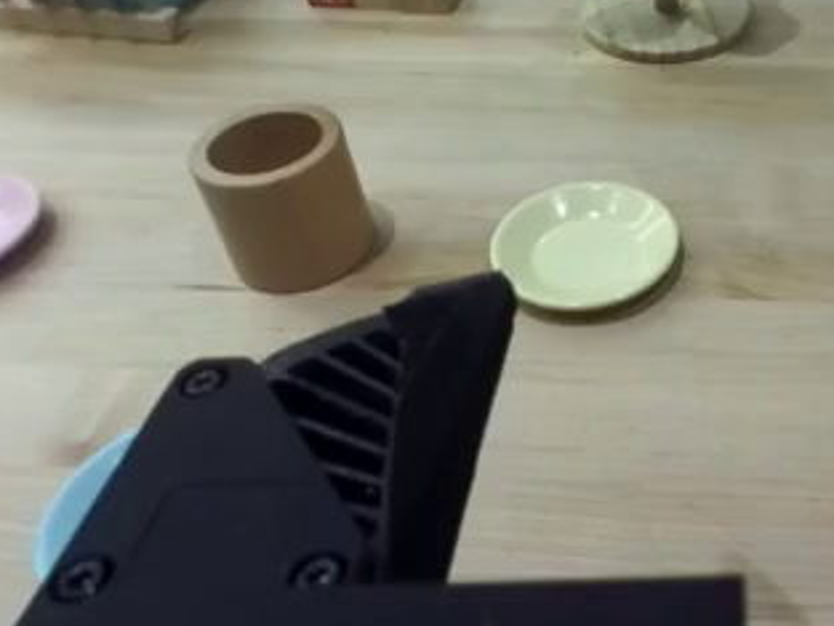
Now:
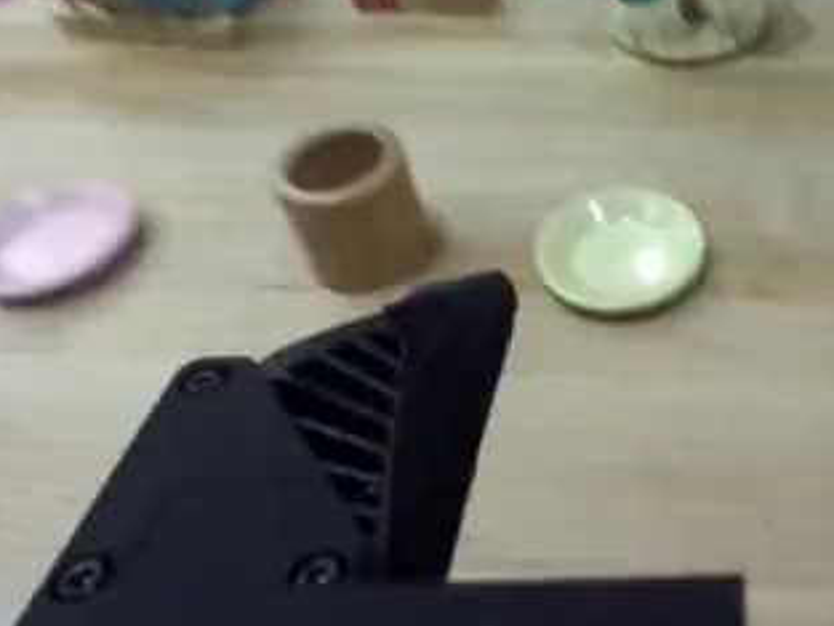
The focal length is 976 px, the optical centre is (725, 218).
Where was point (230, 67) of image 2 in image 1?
[168, 61]
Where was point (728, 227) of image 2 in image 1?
[705, 224]
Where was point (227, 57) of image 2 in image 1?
[165, 50]
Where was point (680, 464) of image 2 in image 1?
[648, 480]
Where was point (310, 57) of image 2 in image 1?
[256, 51]
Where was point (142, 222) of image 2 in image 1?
[47, 216]
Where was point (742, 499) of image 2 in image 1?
[718, 519]
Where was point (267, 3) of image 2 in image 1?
out of view
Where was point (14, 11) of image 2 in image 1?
out of view
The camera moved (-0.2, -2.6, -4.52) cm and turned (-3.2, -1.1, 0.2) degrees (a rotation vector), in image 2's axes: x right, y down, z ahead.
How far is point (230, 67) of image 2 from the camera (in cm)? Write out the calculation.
Match in image 1: (168, 61)
Lens distortion: small
Without the rotation = (168, 61) rotated by (3.2, 1.1, -0.2) degrees = (186, 8)
Parallax in y = 8 - 67 = -59 px
Pixels from centre = 8 - 218 = -210 px
Depth = (focal length × move down - pixels from centre × move ahead) / parallax = (976 × (-2.6) - (-210) × (-4.52)) / (-59) = (-2537.6 - 949.2) / (-59) = -3486.8 / (-59) = 59.1 cm
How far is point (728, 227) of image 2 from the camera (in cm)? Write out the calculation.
Match in image 1: (705, 224)
Lens distortion: small
Without the rotation = (705, 224) rotated by (3.2, 1.1, -0.2) degrees = (724, 169)
Parallax in y = 169 - 227 = -58 px
Pixels from centre = 169 - 218 = -49 px
Depth = (focal length × move down - pixels from centre × move ahead) / parallax = (976 × (-2.6) - (-49) × (-4.52)) / (-58) = (-2537.6 - 221.48) / (-58) = -2759.08 / (-58) = 47.6 cm
